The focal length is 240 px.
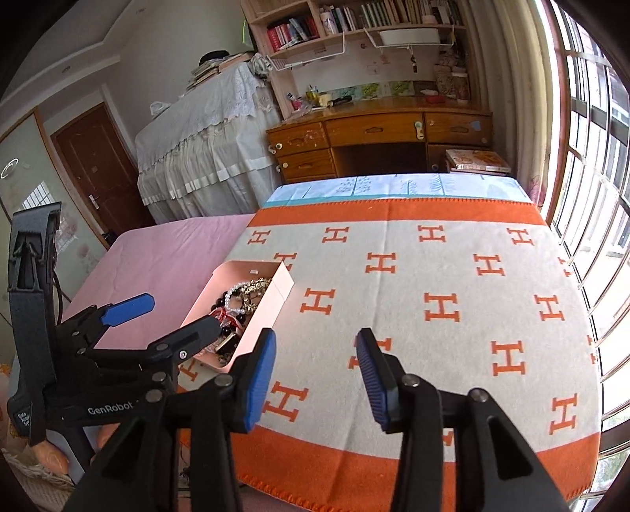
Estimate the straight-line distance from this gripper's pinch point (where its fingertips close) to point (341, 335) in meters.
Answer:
0.175

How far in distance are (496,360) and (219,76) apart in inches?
70.54

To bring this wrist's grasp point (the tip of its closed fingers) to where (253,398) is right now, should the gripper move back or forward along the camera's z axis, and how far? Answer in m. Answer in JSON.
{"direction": "back", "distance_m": 0.060}

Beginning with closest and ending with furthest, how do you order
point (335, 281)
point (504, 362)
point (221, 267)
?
1. point (504, 362)
2. point (335, 281)
3. point (221, 267)

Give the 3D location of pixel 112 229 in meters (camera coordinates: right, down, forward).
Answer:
(-2.527, -0.526, 2.172)

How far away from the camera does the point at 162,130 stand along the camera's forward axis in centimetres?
141.7

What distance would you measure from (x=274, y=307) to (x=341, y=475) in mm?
239

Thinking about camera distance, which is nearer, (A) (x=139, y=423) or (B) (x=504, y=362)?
(A) (x=139, y=423)

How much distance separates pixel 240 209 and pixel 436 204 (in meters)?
1.367

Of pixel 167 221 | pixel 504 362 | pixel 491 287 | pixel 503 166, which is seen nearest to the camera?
pixel 504 362

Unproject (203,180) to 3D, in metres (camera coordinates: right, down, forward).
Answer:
(-0.756, -0.614, 1.418)

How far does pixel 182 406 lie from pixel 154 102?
2323 mm

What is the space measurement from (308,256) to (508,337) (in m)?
0.337

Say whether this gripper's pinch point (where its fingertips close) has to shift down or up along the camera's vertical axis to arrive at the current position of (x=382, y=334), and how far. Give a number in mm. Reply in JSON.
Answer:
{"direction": "down", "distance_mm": 40}

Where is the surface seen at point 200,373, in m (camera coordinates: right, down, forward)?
(-0.173, 0.153, 0.309)

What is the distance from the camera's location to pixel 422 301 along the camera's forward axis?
293 mm

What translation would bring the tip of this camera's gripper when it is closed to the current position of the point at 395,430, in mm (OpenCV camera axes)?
(24, 14, -67)

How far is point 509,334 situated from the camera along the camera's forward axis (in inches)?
8.54

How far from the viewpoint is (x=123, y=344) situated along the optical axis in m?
0.592

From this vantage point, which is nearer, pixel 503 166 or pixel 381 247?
pixel 381 247

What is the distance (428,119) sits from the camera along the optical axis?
840 millimetres

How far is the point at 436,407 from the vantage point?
0.198 ft

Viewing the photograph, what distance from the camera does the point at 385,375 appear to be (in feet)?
0.259

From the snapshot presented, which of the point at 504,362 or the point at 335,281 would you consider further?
the point at 335,281

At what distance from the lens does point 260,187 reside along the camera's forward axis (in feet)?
4.501

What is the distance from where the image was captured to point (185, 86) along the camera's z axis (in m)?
1.232

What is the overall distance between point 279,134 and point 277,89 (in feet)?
1.246
